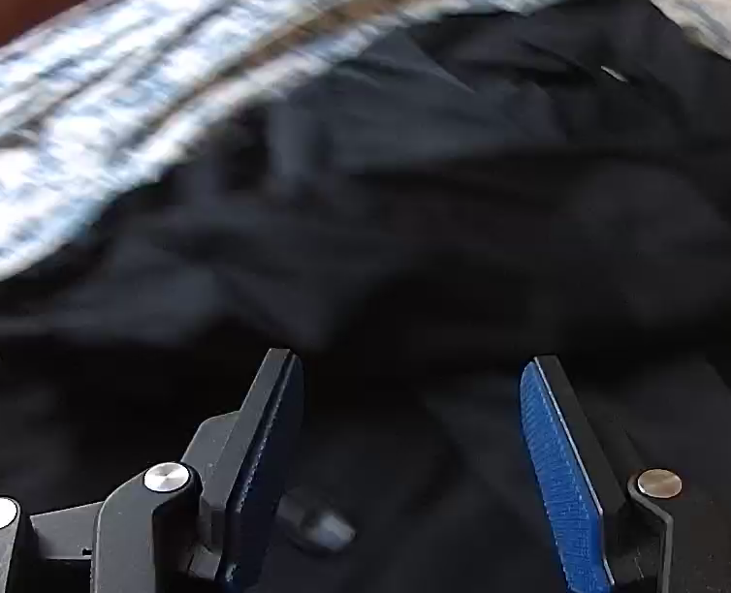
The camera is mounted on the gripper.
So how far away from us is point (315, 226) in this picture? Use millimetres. 272 mm.
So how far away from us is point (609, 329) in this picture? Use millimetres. 232 mm.
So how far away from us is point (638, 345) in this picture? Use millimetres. 229 mm.
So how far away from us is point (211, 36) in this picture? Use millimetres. 606 mm.
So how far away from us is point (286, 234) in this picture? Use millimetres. 272 mm.
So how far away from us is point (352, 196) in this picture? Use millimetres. 297 mm.
